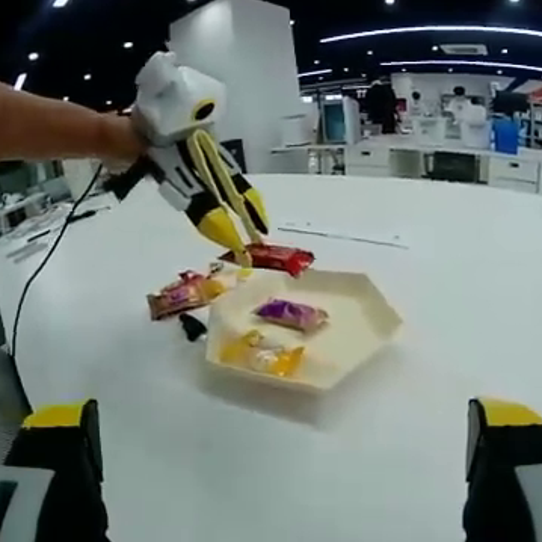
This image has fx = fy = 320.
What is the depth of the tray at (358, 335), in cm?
35.1
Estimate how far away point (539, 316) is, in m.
0.302
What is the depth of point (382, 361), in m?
0.298
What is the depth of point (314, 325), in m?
0.352
